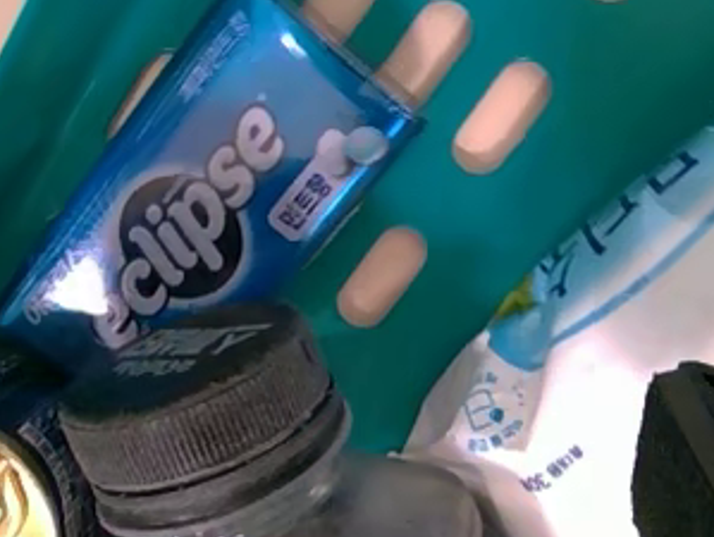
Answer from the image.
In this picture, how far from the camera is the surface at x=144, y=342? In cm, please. 14.9 cm
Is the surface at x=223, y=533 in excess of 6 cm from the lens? yes
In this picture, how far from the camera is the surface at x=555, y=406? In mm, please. 147 mm
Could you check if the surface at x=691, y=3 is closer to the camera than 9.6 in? yes
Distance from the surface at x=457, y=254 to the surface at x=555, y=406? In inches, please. 1.6 in
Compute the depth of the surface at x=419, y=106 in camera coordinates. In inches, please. 6.6 in
